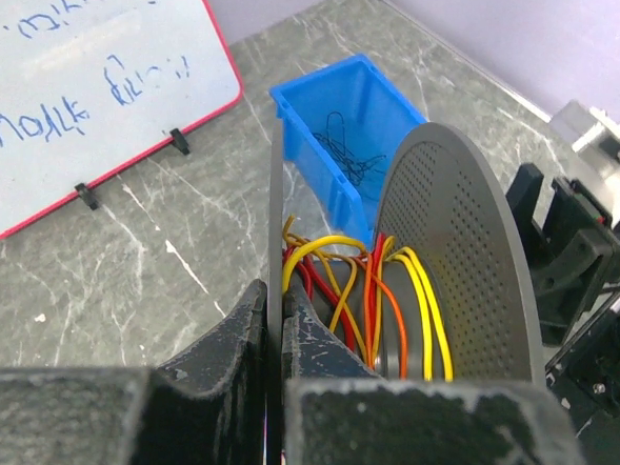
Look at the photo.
Q1. Where along the depth axis is the spot at pixel 407,148, counting from the camera?
A1. approx. 8.0 inches

Q2. the depth at the spot at pixel 558,302?
A2. approx. 12.8 inches

Q3. Is the spot at pixel 500,235 further back in the scene than the spot at pixel 555,315?
A3. no

Q4. Please tell me the depth of the spot at pixel 510,37 as seen from the camera.
A4. approx. 31.0 inches

